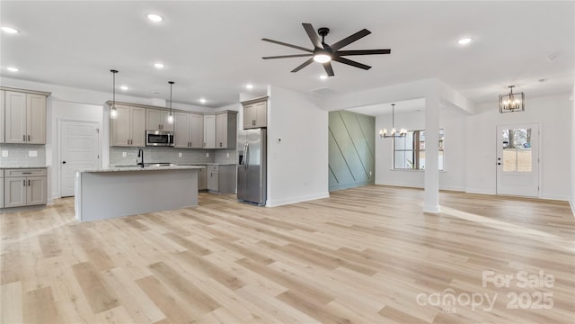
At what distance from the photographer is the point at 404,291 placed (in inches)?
92.7

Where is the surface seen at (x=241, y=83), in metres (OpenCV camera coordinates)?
(-1.03, -1.75, 6.15)

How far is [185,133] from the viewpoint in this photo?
832 centimetres

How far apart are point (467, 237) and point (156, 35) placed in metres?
5.13

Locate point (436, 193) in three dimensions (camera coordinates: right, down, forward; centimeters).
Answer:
(301, 65, 560)

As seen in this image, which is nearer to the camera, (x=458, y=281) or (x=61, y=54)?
(x=458, y=281)

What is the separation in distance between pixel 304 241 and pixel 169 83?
4.76 meters

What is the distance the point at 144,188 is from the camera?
18.1ft

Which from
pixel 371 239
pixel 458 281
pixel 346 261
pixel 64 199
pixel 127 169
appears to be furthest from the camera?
pixel 64 199

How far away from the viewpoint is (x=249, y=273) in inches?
107

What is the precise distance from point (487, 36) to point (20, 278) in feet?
19.3

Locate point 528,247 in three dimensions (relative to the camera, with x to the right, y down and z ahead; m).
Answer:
(3.04, 1.08, 3.48)

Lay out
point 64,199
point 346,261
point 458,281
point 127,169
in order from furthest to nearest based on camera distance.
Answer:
point 64,199
point 127,169
point 346,261
point 458,281

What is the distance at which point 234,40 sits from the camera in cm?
385

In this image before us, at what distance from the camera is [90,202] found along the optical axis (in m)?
4.88

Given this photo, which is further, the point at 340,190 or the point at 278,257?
the point at 340,190

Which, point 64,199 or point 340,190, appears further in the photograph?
point 340,190

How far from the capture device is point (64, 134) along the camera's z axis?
7.05 m

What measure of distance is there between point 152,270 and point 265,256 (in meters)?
1.17

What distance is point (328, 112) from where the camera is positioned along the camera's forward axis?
26.9ft

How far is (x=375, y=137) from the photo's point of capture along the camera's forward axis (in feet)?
36.7

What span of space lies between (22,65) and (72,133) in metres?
2.51

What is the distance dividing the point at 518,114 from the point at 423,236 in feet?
20.8
